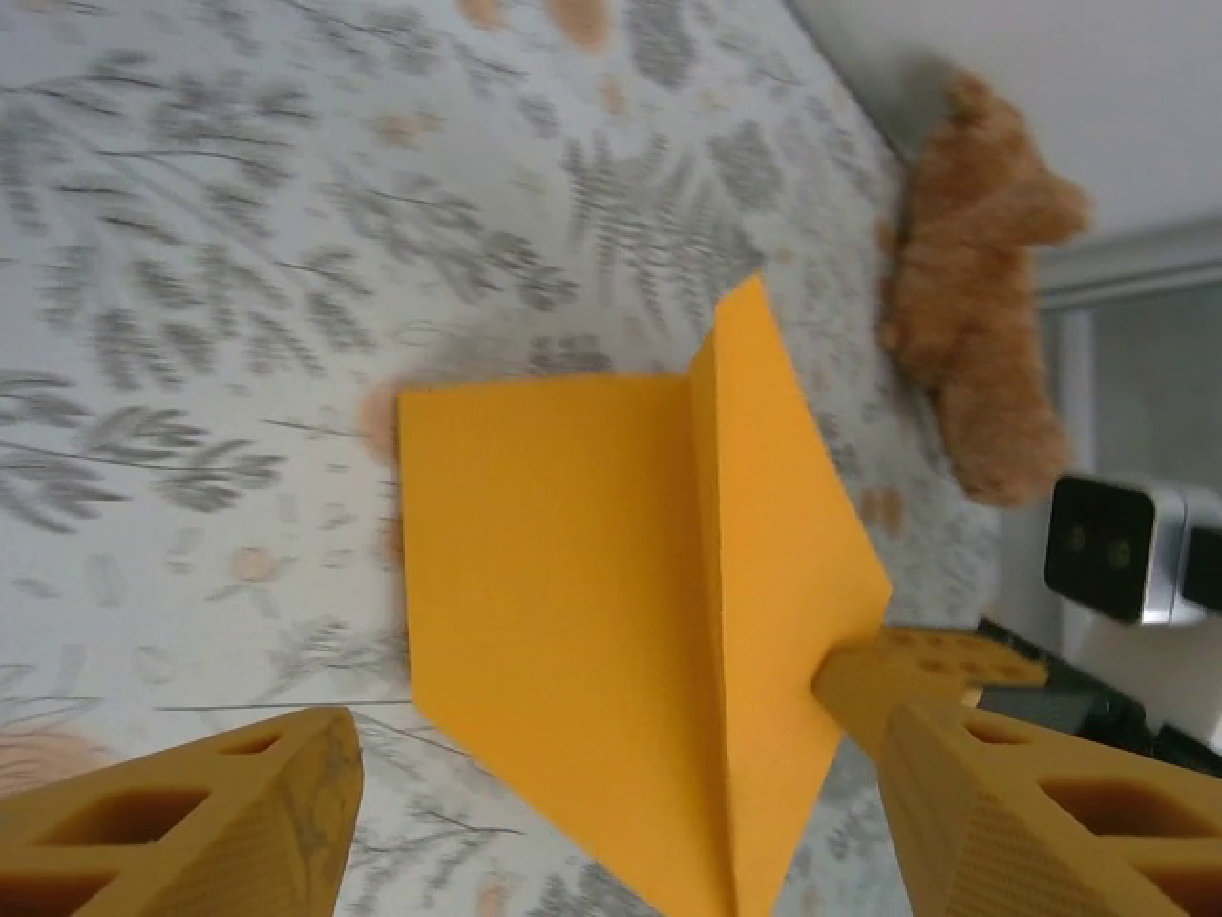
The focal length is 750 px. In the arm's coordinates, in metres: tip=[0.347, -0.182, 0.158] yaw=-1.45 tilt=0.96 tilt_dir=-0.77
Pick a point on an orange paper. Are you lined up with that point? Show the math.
Orange paper: pixel (642, 562)
Where the gripper would land if lowered vertically: (192, 635)
Error right in the picture: about 0.093 m
Error up in the picture: about 0.017 m
Picture right, in the arm's axes = (cos(yaw), sin(yaw)) = (cos(-1.45), sin(-1.45)) = (0.121, -0.993)
Picture up, in the arm's axes = (-sin(yaw), cos(yaw)) = (0.993, 0.121)
Move = error right * picture right + error up * picture up = 0.093 * (0.121, -0.993) + 0.017 * (0.993, 0.121) = (0.028, -0.090) m
New position = tip + move = (0.347, -0.182) + (0.028, -0.090) = (0.375, -0.272) m
Distance to move = sqrt(0.028^2 + (-0.090)^2) = 0.094 m
Lined up (within 0.02 m)? 0.094 >= 0.02, so no
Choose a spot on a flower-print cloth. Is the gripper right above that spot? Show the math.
Flower-print cloth: pixel (277, 209)
Where the gripper would land if lowered vertically: (192, 635)
Error right in the picture: about 0.018 m
Error up in the picture: about 0.121 m
Picture right, in the arm's axes = (cos(yaw), sin(yaw)) = (cos(-1.45), sin(-1.45)) = (0.121, -0.993)
Picture up, in the arm's axes = (-sin(yaw), cos(yaw)) = (0.993, 0.121)
Move = error right * picture right + error up * picture up = 0.018 * (0.121, -0.993) + 0.121 * (0.993, 0.121) = (0.122, -0.003) m
New position = tip + move = (0.347, -0.182) + (0.122, -0.003) = (0.469, -0.185) m
Distance to move = sqrt(0.122^2 + (-0.003)^2) = 0.122 m
Lined up (within 0.02 m)? 0.122 >= 0.02, so no
